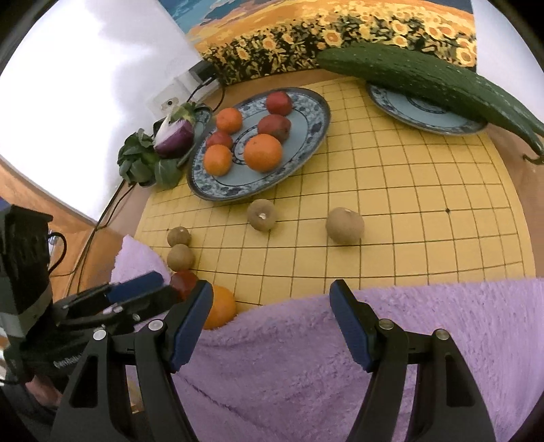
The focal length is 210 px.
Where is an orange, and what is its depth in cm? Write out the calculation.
Location: (263, 151)
Endpoints: (244, 146), (281, 159)
Size in pixels = √((281 − 244)² + (159 − 146)²) = 39 px
Real size ≈ 3.4 cm
Depth = focal length × real size ÷ size in pixels = 210 × 3.4 ÷ 39 = 18.3 cm
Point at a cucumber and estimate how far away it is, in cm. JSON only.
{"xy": [386, 65], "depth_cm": 13.5}
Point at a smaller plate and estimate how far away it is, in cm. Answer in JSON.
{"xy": [416, 112], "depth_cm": 14.9}
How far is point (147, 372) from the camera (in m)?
0.045
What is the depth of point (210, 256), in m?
0.186
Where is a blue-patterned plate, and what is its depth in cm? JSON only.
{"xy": [310, 115], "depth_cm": 19.8}
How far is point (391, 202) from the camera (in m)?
0.135
